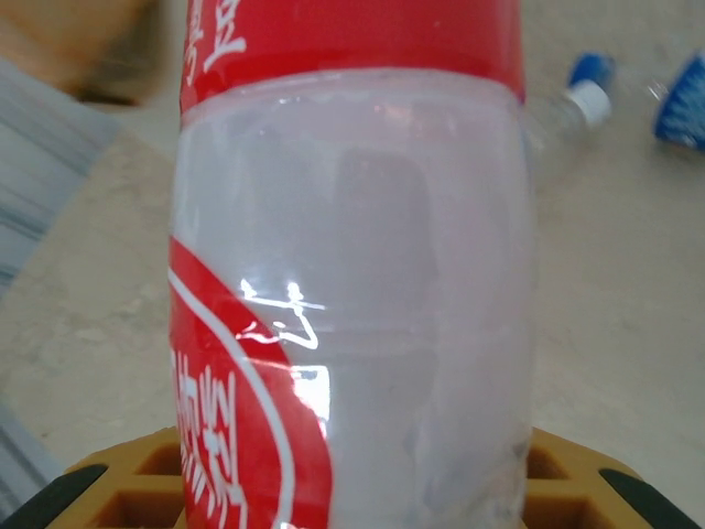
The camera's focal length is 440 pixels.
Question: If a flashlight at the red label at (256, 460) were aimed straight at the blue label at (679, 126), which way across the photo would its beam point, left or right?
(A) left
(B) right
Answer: B

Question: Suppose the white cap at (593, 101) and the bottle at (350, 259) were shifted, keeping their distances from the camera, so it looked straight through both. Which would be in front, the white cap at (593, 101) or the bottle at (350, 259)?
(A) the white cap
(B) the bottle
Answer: B

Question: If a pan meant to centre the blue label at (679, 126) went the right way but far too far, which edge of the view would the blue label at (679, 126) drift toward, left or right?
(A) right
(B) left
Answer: B

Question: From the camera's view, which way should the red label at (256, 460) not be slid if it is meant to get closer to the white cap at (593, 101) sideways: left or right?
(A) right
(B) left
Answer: B

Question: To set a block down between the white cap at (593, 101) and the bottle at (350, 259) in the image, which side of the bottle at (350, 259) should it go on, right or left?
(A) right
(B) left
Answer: A

